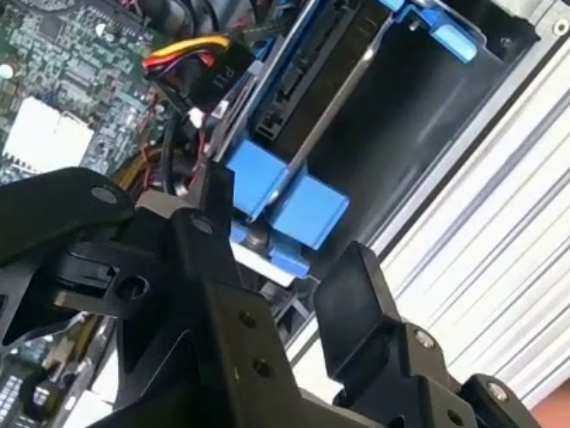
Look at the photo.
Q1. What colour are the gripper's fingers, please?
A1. The gripper's fingers are black.

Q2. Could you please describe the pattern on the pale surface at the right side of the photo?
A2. It has parallel ridges or stripes running diagonally.

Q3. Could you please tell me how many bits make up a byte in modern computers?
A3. Eight bits.

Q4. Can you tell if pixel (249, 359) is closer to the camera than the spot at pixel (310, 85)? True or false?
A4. true

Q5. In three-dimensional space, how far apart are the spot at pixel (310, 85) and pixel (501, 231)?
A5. 25.6 centimetres

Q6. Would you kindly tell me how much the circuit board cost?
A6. The photo can't show its price.

